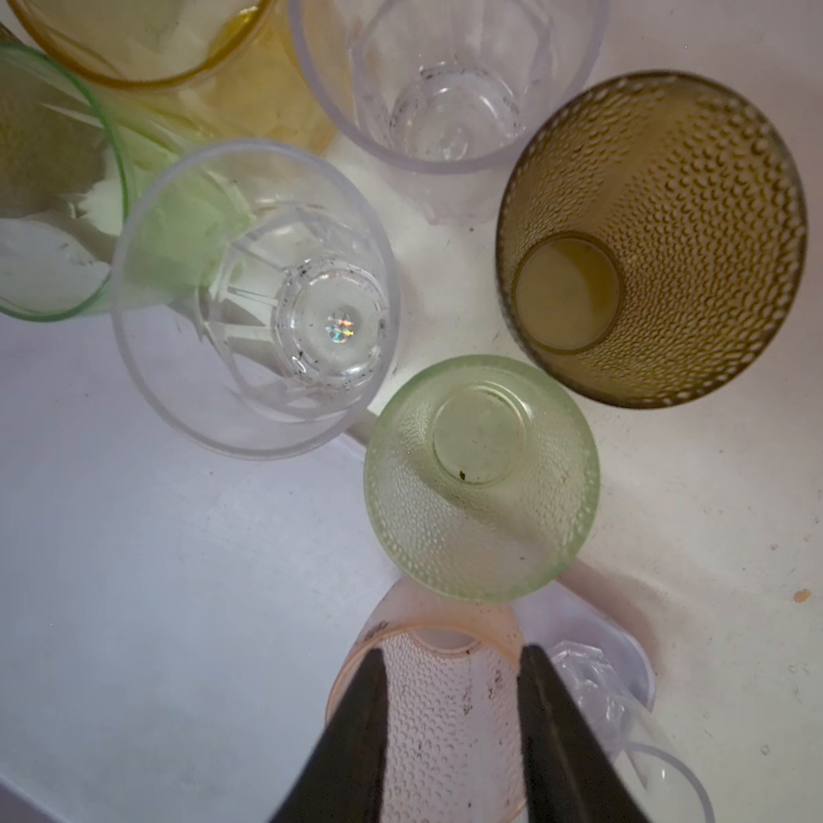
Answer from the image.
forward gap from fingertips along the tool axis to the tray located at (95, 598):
0.111 m
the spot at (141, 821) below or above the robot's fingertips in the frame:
below
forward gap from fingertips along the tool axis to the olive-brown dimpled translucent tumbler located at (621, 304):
0.145 m
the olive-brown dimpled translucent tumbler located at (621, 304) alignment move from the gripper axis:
right by 0.075 m / up by 0.035 m
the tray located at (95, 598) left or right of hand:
left
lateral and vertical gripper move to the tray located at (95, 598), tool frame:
left by 0.187 m / down by 0.101 m
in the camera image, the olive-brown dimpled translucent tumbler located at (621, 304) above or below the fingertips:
above
